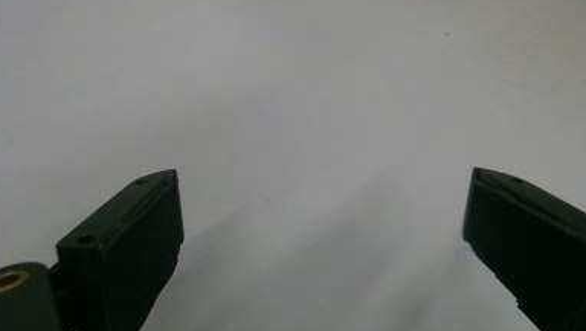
From the camera's point of view, is pixel (385,12) or pixel (406,174) farther away?
A. pixel (406,174)
B. pixel (385,12)
B
Pixel (9,180): more than 20 cm from the lens or not?
A. Yes
B. No
B
Give me the range from the camera to pixel (450,203).
A. 6.3 cm
B. 2.9 cm
C. 29.3 cm
D. 13.6 cm
D
Could you estimate how far pixel (162,17) is from the camera?
A. 18.3 cm
B. 30.8 cm
A
